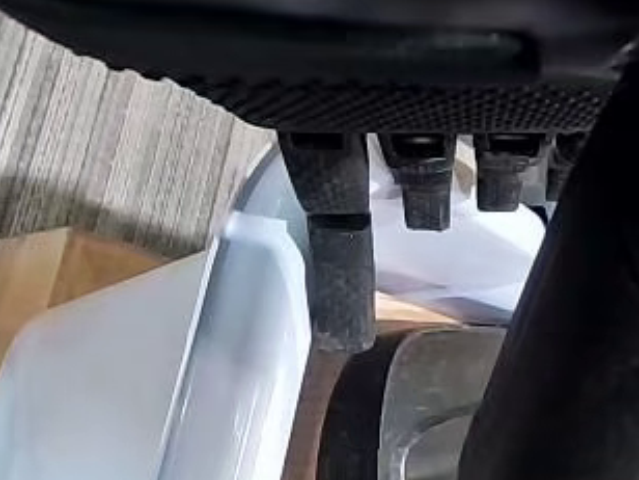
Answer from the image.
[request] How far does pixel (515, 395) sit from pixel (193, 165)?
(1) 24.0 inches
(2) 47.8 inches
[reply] 1
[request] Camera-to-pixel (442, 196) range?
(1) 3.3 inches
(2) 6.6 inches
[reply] 2
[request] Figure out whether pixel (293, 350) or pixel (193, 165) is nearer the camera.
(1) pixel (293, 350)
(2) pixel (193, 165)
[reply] 1
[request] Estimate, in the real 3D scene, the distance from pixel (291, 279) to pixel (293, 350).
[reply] 0.9 inches
